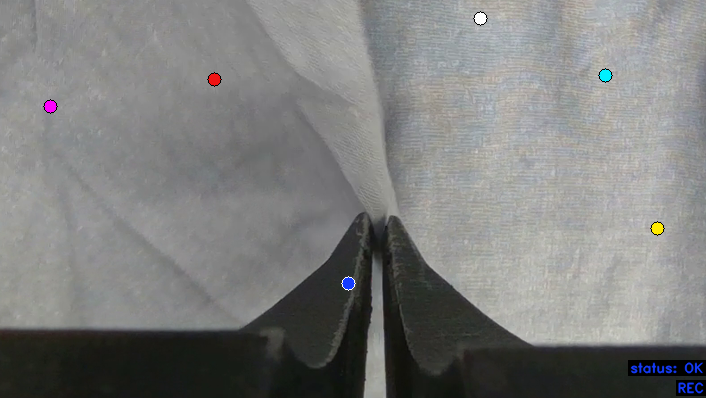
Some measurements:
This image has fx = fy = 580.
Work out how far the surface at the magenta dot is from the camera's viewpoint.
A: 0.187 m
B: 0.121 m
A
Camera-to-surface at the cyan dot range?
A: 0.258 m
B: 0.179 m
B
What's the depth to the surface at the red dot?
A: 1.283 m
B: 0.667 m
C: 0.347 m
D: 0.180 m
D
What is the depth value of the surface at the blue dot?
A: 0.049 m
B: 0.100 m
B
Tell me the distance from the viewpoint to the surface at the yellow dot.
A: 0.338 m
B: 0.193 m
B
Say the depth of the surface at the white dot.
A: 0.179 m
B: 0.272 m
A
